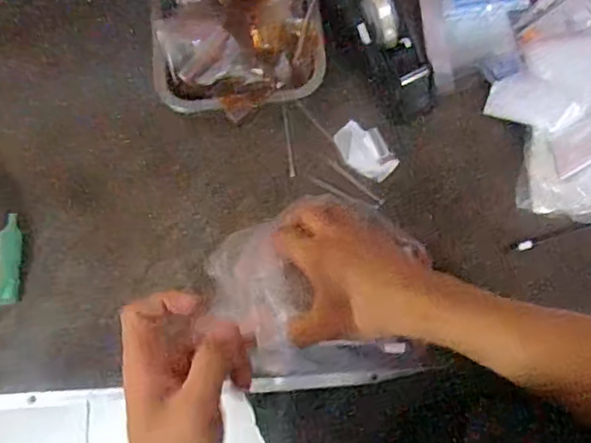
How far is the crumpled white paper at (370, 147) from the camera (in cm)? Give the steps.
Edges: (343, 126), (388, 176)
Physical span ≈ 7.8 cm
Span in pixels = √((388 - 343)² + (176 - 126)²) = 67 px
Focal length ≈ 590 px
Depth = focal length × physical span / span in pixels = 590 × 7.8 / 67 = 68.7 cm
